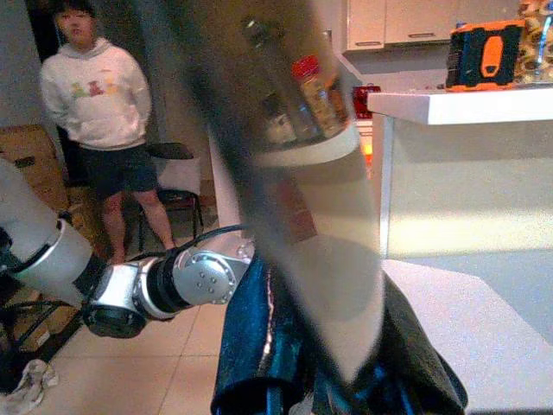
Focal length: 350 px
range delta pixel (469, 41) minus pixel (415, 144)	-14.6 centimetres
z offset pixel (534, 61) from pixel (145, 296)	14.4 centimetres
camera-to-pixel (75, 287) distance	35.2 centimetres
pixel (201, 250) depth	33.5 centimetres
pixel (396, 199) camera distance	69.7 centimetres
